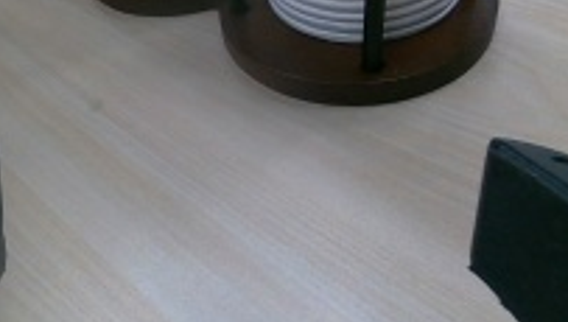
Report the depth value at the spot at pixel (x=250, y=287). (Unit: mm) ~176 millimetres
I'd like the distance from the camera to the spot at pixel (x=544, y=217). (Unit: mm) ~74 millimetres
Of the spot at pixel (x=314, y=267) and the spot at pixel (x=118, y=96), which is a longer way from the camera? the spot at pixel (x=118, y=96)
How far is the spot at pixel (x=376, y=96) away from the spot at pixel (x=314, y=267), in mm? ~69 millimetres
